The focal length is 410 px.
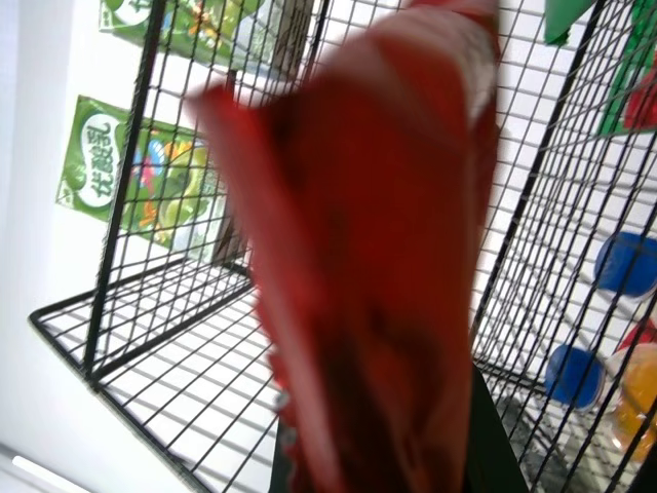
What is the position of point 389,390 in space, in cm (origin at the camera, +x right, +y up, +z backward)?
(1.0, -2.2, -6.4)

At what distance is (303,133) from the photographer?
0.069m

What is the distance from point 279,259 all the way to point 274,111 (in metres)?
0.026

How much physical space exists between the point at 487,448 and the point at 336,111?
6.1cm

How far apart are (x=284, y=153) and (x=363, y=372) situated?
0.123 ft

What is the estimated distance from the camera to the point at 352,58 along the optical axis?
0.262 feet

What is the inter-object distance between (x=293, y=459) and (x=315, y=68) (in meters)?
0.068

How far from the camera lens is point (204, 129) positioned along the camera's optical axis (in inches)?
2.47

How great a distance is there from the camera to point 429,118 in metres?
0.078

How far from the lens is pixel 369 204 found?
6.9 centimetres

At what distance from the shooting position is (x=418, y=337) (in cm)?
6.8

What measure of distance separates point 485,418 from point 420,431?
0.012 metres

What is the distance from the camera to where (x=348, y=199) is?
0.222 ft

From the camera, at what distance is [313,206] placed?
0.066 m

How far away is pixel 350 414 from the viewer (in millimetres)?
61

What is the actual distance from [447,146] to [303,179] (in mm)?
30

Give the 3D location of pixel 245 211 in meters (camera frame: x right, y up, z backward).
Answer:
(-0.013, 0.006, -0.063)

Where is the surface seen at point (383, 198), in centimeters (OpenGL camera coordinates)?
(0.9, 0.9, -7.0)
